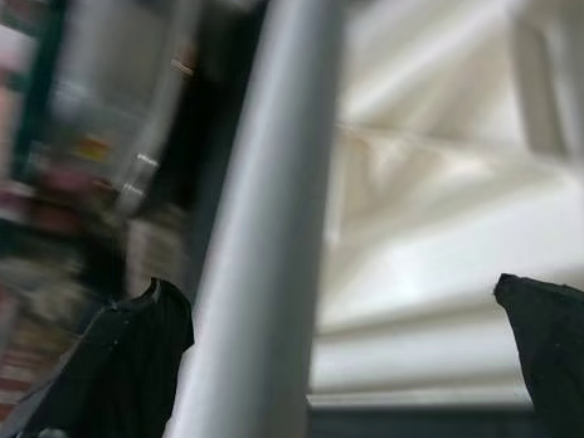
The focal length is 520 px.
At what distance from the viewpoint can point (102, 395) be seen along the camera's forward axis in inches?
2.77

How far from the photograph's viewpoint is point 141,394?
82 millimetres

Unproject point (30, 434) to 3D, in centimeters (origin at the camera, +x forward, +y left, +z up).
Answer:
(6.2, 3.1, -2.5)

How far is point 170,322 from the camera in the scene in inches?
3.73

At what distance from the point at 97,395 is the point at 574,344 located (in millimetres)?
70

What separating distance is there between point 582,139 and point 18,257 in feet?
3.15

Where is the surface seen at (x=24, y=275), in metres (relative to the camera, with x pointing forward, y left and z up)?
(0.963, 0.486, -0.103)

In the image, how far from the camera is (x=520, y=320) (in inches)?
3.77

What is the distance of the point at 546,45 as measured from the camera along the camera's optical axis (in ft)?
0.99

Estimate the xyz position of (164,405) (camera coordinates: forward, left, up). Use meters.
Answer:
(0.088, 0.021, -0.032)

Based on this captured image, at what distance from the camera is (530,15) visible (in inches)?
12.93

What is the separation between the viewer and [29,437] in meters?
0.06

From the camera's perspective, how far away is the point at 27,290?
37.87 inches

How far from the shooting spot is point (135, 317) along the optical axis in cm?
8.2
